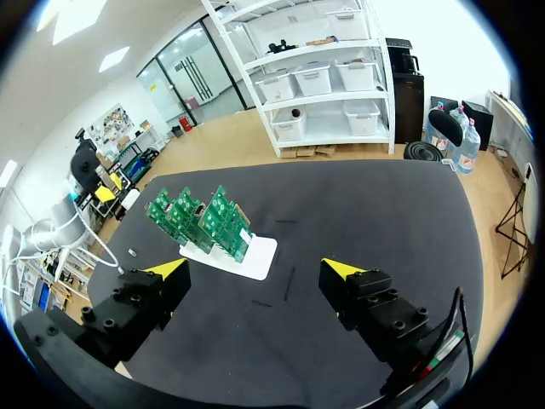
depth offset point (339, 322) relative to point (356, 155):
-122.4 centimeters
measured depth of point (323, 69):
99.3 centimeters
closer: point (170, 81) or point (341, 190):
point (341, 190)
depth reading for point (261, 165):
49.9 centimeters
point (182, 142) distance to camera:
351.4 centimeters
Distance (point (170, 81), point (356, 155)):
420.5 centimeters
